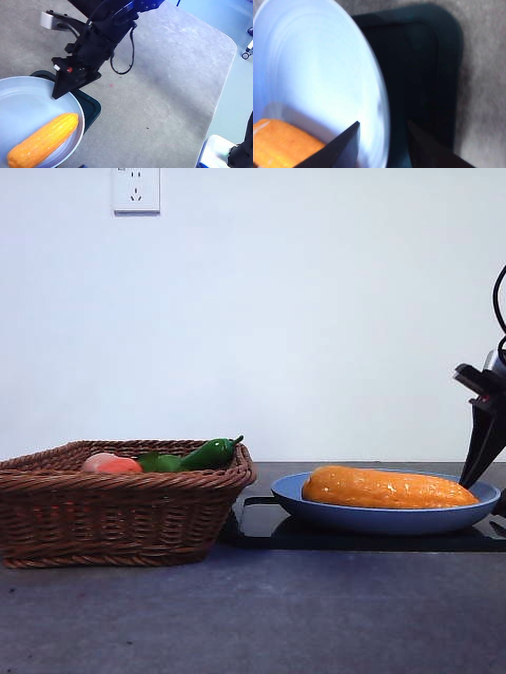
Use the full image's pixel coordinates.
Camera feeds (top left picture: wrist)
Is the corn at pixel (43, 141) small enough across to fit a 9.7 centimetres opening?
Yep
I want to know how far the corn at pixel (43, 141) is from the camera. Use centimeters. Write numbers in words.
Thirty-eight centimetres
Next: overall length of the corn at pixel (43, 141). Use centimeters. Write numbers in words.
Fourteen centimetres
